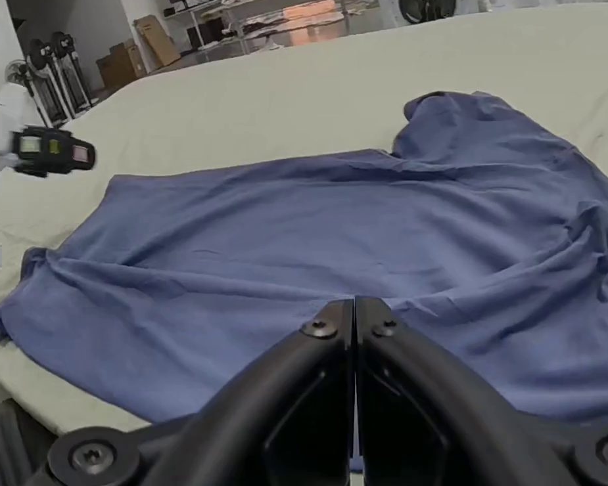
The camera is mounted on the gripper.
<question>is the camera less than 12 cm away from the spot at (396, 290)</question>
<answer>Nope</answer>
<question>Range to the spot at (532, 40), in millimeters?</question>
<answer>About 597 mm from the camera.</answer>
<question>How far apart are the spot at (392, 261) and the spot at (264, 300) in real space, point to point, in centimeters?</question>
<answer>Approximately 11.3 cm.</answer>
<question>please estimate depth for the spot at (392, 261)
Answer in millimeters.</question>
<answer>The camera is 306 mm from the spot at (392, 261).</answer>
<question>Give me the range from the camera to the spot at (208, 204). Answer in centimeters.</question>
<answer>I'd estimate 46.0 cm.</answer>
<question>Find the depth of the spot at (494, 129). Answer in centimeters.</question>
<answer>Somewhere near 38.8 cm.</answer>
